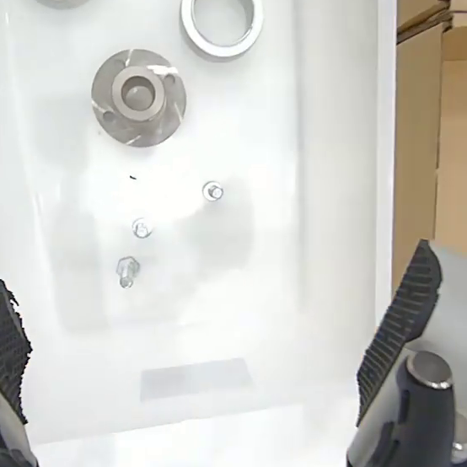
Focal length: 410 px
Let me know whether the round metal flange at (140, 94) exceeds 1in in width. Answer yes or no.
Yes
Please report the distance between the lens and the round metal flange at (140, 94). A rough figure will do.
Approximately 9in
